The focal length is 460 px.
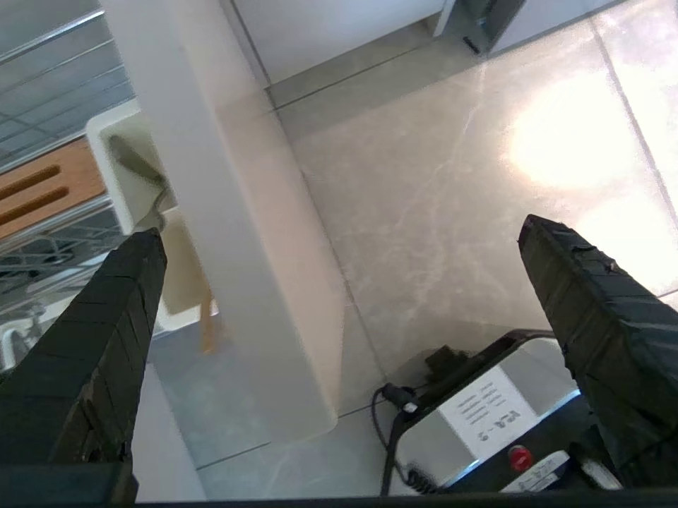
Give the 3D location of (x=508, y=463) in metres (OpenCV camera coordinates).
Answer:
(0.224, 0.282, 0.629)

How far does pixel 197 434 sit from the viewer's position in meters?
0.864

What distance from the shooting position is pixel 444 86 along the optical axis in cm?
84.9

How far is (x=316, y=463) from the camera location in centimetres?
87.8

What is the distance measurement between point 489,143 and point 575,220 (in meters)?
0.208

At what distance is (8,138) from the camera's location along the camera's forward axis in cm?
55.9

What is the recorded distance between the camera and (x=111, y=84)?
22.20 inches

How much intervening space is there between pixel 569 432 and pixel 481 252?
0.336 meters

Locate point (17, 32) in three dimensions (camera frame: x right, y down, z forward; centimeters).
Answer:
(-31.1, -21.5, 42.1)

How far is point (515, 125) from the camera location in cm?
85.2

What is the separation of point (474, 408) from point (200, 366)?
0.502 m

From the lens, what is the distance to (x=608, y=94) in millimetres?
849

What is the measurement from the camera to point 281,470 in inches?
34.54

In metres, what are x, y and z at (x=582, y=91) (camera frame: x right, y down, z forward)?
(0.427, -0.288, 0.849)

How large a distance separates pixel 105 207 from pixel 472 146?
685 millimetres

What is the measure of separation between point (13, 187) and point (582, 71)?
2.926ft

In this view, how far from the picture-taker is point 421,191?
0.856 m

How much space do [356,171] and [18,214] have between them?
0.605 metres
